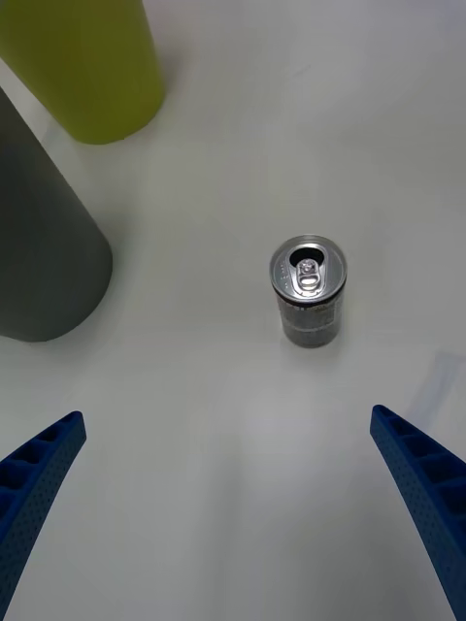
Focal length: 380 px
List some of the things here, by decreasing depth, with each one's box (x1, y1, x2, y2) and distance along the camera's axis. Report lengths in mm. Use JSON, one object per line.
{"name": "yellow-green cup", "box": [0, 0, 164, 144], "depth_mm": 410}
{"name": "dark gray cup", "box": [0, 89, 113, 342], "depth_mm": 327}
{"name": "silver soda can", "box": [270, 235, 348, 347], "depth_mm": 258}

